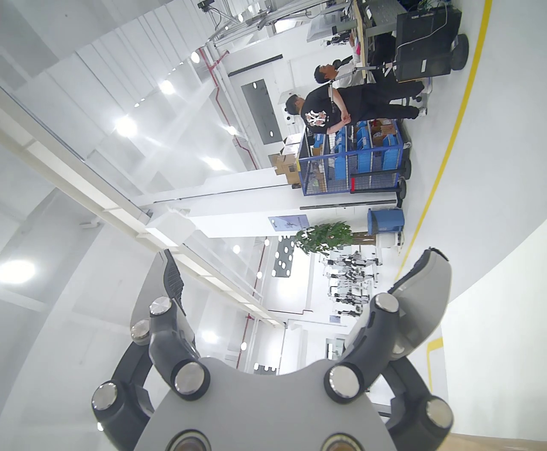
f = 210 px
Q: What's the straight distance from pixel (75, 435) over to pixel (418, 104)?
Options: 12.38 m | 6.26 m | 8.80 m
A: 6.26 m
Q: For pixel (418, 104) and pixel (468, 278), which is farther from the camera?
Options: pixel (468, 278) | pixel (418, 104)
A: pixel (418, 104)
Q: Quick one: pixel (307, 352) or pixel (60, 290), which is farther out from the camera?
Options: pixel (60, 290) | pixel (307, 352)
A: pixel (307, 352)
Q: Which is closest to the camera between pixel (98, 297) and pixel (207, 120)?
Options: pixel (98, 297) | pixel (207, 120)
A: pixel (98, 297)
